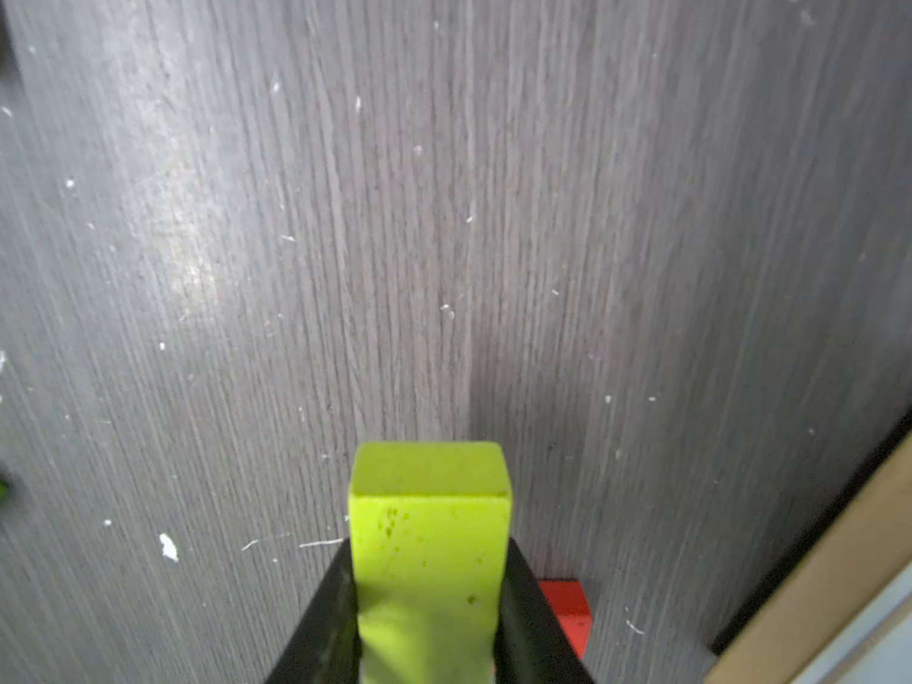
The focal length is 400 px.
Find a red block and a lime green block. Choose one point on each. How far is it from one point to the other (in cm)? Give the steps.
Red block: pixel (563, 595), depth ≈ 15.4 cm
Lime green block: pixel (432, 497), depth ≈ 7.0 cm
Gap in the image plane ≈ 8.5 cm
Depth gap = 15.4 − 7.0 = 8.4 cm
Distance = √(gap in the image plane² + depth gap²) = √(8.5² + 8.4²) = 12.0 cm
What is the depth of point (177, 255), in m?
0.112
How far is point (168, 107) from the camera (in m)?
0.099
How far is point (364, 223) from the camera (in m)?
0.110
